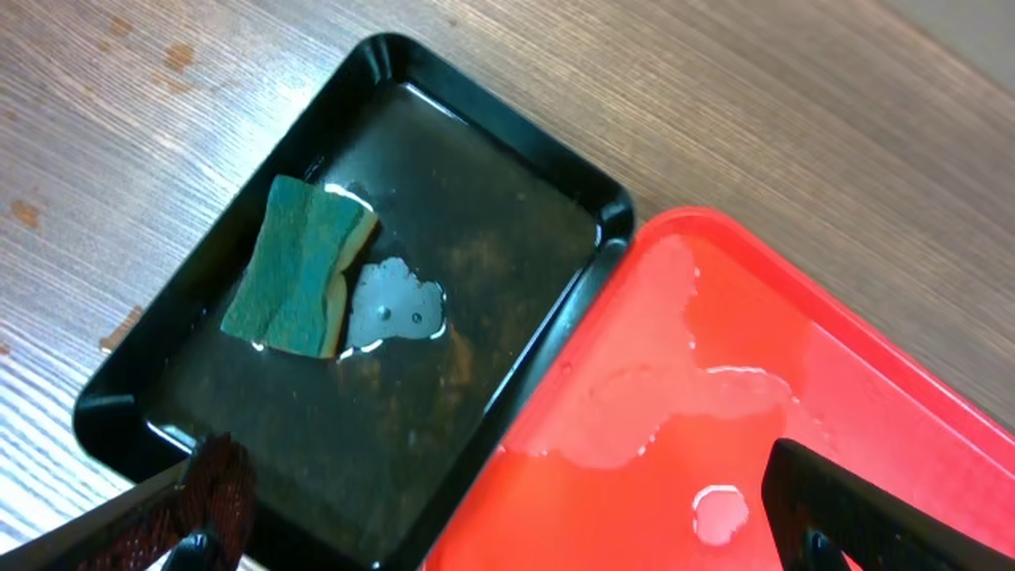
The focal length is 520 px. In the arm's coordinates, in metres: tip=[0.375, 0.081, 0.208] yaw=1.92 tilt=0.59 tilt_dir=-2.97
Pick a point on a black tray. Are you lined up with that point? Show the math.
Black tray: at (368, 429)
Going straight down, the gripper lands at: (462, 387)
Gap right in the picture ~ -0.054 m
Gap up in the picture ~ -0.024 m
Picture right, in the arm's axes = (cos(yaw), sin(yaw)) = (cos(1.92), sin(1.92)) = (-0.342, 0.940)
Picture up, in the arm's axes = (-sin(yaw), cos(yaw)) = (-0.940, -0.342)
Move = gap right * picture right + gap up * picture up = -0.054 * (-0.342, 0.940) + (-0.024) * (-0.940, -0.342) = (0.041, -0.043) m
Target = tip + move = (0.375, 0.081) + (0.041, -0.043) = (0.416, 0.038) m
Length of the move = sqrt(0.041**2 + (-0.043)**2) = 0.059 m
Lined up (within 0.02 m)? 0.059 >= 0.02, so no
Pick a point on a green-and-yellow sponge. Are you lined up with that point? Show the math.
Green-and-yellow sponge: at (287, 310)
Going straight down, the gripper lands at: (462, 387)
Gap right in the picture ~ -0.096 m
Gap up in the picture ~ 0.043 m
Picture right, in the arm's axes = (cos(yaw), sin(yaw)) = (cos(1.92), sin(1.92)) = (-0.342, 0.940)
Picture up, in the arm's axes = (-sin(yaw), cos(yaw)) = (-0.940, -0.342)
Move = gap right * picture right + gap up * picture up = -0.096 * (-0.342, 0.940) + 0.043 * (-0.940, -0.342) = (-0.008, -0.105) m
Target = tip + move = (0.375, 0.081) + (-0.008, -0.105) = (0.367, -0.024) m
Length of the move = sqrt((-0.008)**2 + (-0.105)**2) = 0.105 m
Lined up (within 0.02 m)? 0.105 >= 0.02, so no
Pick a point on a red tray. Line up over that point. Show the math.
Red tray: at (720, 359)
Going straight down, the gripper lands at: (462, 387)
Gap right in the picture ~ 0.166 m
Gap up in the picture ~ 0.018 m
Picture right, in the arm's axes = (cos(yaw), sin(yaw)) = (cos(1.92), sin(1.92)) = (-0.342, 0.940)
Picture up, in the arm's axes = (-sin(yaw), cos(yaw)) = (-0.940, -0.342)
Move = gap right * picture right + gap up * picture up = 0.166 * (-0.342, 0.940) + 0.018 * (-0.940, -0.342) = (-0.074, 0.150) m
Target = tip + move = (0.375, 0.081) + (-0.074, 0.150) = (0.301, 0.231) m
Length of the move = sqrt((-0.074)**2 + 0.150**2) = 0.167 m
Lined up before moving (within 0.02 m)? 0.167 >= 0.02, so no
